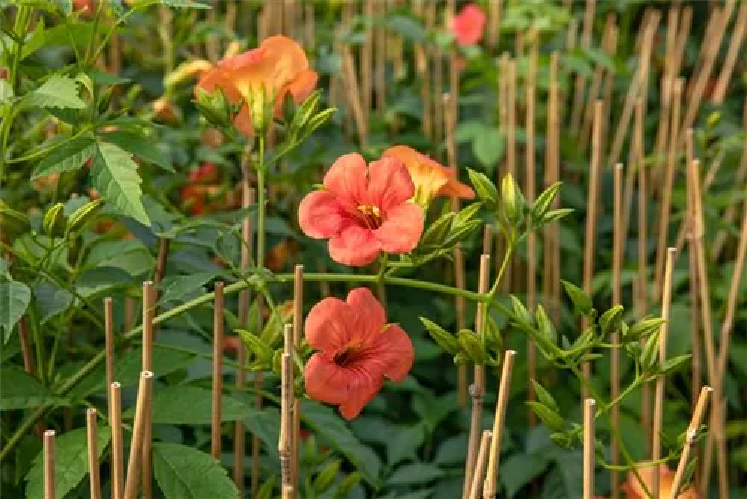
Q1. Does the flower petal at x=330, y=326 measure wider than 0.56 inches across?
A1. Yes.

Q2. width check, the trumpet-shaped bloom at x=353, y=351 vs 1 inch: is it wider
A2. Yes.

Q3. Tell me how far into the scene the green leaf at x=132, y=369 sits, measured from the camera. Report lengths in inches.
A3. 41.3 inches.

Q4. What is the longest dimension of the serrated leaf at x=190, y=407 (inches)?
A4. 2.6 inches.

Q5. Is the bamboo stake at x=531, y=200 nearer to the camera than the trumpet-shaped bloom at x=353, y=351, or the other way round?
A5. The trumpet-shaped bloom.

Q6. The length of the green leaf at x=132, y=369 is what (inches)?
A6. 3.0 inches.

